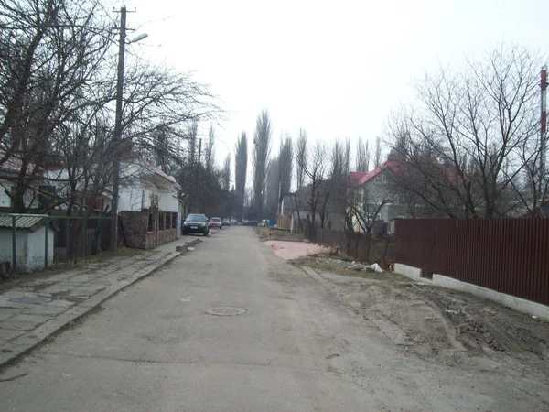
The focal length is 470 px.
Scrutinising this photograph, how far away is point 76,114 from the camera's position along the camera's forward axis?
38.1ft

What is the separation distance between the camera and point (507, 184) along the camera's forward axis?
15.7 m

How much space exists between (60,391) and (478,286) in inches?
386

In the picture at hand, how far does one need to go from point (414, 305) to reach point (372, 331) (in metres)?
2.27

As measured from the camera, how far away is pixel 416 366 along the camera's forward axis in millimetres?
5906

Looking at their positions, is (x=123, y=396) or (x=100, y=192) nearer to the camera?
(x=123, y=396)

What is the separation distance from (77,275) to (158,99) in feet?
19.4

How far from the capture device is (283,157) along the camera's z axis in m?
72.3

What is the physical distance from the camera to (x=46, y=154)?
1062 cm

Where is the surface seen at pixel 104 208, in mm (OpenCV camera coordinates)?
(-9532, 128, 26250)

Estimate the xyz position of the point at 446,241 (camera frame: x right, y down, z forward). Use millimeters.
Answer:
(4941, 1009, 13391)

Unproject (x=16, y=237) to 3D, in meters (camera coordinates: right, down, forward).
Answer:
(-5.99, 0.73, 10.84)

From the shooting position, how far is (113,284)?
35.4 ft

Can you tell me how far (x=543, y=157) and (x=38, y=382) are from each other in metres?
15.0

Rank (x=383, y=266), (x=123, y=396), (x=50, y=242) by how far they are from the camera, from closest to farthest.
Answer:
(x=123, y=396) < (x=50, y=242) < (x=383, y=266)

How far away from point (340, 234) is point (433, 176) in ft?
32.4

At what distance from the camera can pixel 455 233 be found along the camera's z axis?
1297 centimetres

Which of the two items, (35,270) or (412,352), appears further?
(35,270)

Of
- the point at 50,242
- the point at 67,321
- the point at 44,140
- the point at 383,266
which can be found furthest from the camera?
the point at 383,266

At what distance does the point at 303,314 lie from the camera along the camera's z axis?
28.9 feet

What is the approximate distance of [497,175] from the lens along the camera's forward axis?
15.8 meters

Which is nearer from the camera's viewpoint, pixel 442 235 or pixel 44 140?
pixel 44 140

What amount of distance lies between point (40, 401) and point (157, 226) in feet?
68.9
